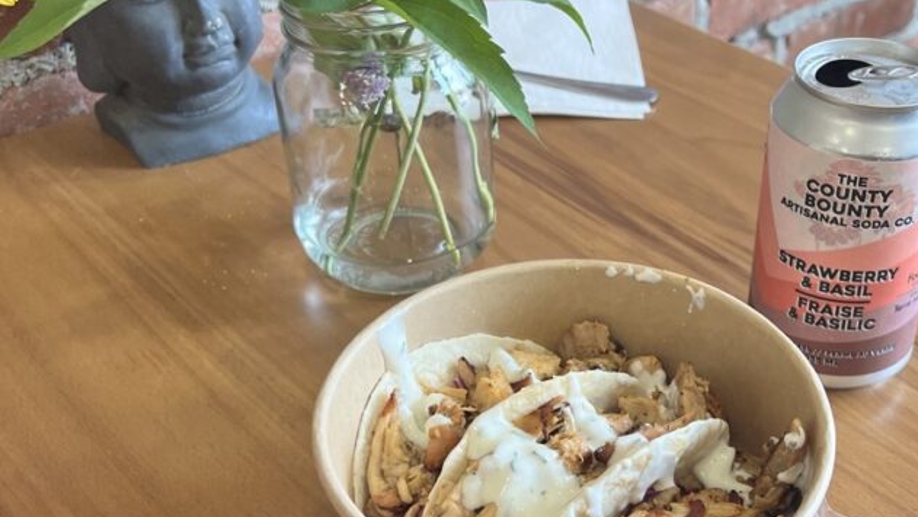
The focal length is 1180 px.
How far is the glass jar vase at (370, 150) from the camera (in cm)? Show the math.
Edge pixels: (376, 9), (376, 295)
True size ≈ 14.1 cm
Apparent size = 295 - 9 = 286 px
Distance from the camera = focal length · true size / apparent size = 1180 · 14.1 / 286 = 58.2 cm
